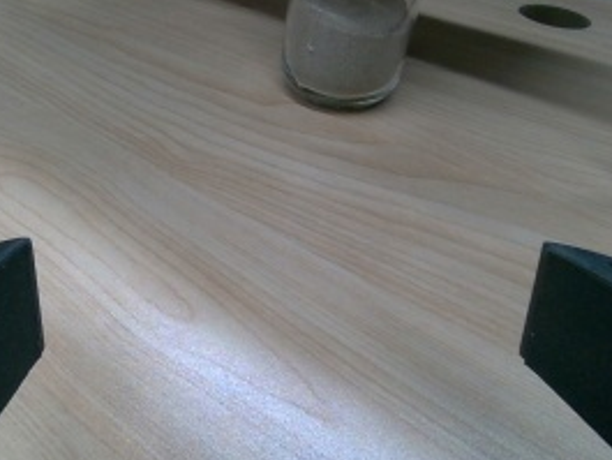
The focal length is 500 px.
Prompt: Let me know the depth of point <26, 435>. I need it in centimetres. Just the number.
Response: 10.0

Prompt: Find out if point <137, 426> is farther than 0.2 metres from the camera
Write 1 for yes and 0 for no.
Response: 0

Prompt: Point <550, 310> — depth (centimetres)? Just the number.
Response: 9.1

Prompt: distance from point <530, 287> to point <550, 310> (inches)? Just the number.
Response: 2.9

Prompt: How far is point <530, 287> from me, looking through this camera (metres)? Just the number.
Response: 0.160

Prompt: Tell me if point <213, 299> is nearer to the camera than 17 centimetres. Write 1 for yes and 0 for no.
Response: 1

